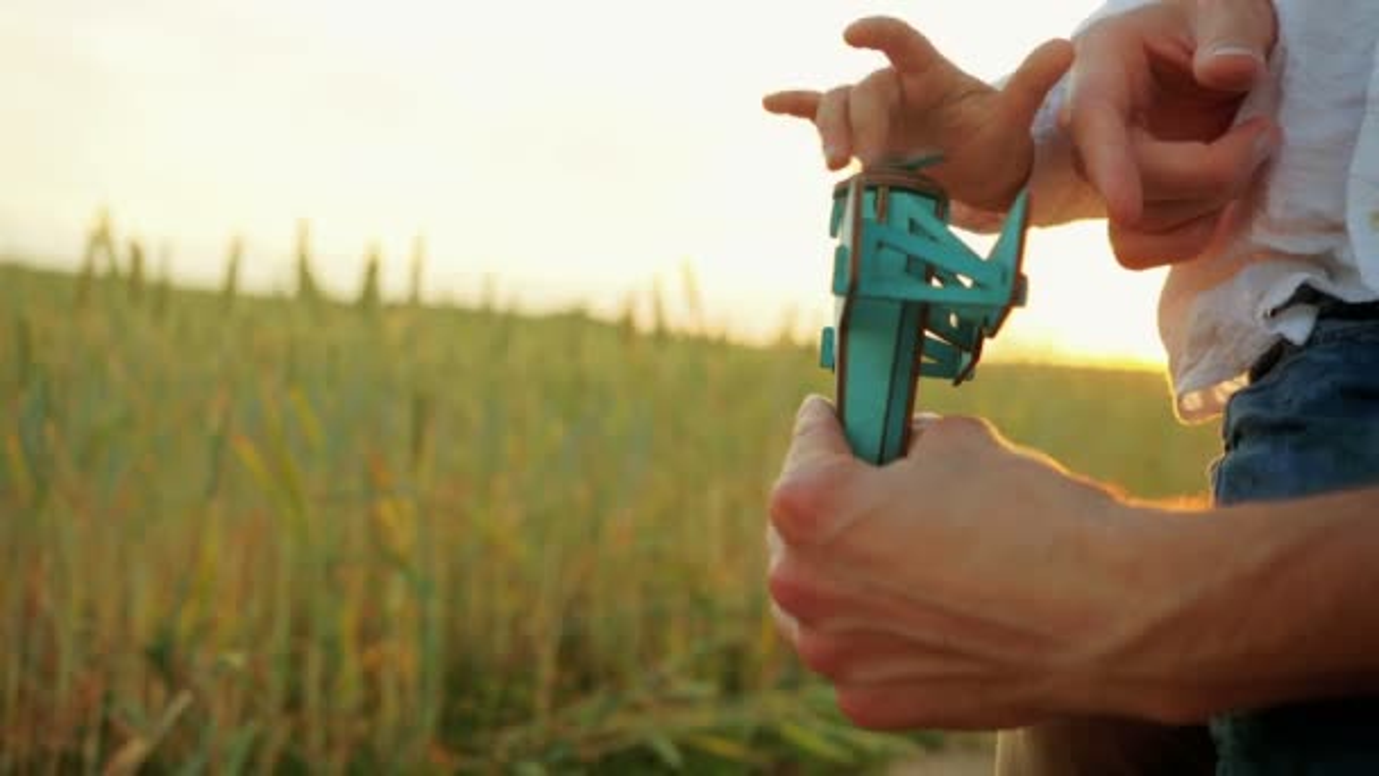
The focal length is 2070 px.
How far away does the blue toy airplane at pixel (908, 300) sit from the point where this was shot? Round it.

22 in

